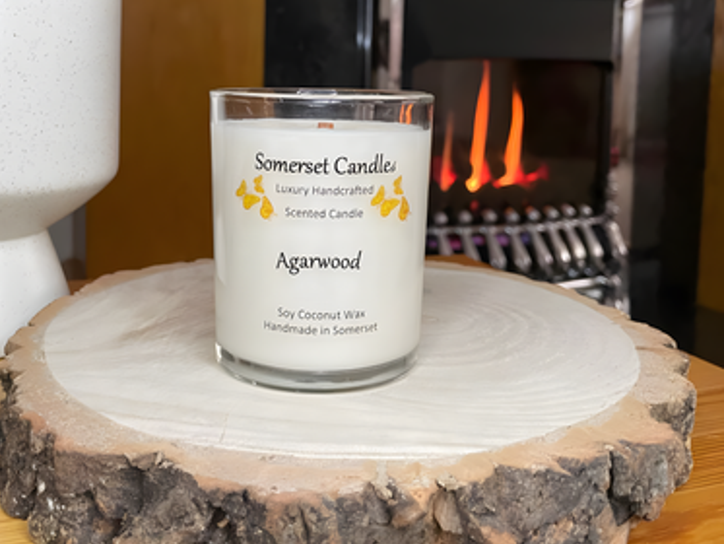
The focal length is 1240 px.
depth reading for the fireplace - 2.08 m
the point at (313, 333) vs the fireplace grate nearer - The point at (313, 333)
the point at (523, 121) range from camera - 2.10 m
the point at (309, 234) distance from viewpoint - 0.85 m
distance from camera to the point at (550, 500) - 0.78 m
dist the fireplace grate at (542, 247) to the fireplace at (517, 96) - 0.26 m
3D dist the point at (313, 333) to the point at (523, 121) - 1.30 m
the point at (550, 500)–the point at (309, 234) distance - 0.23 m
